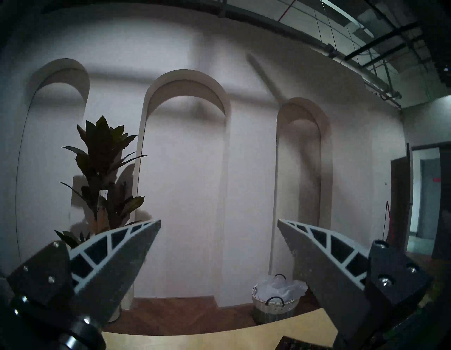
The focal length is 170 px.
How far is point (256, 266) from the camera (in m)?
1.589
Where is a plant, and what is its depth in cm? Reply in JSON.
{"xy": [104, 141], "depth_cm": 104.5}
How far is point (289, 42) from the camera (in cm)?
190.4
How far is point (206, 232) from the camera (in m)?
1.689
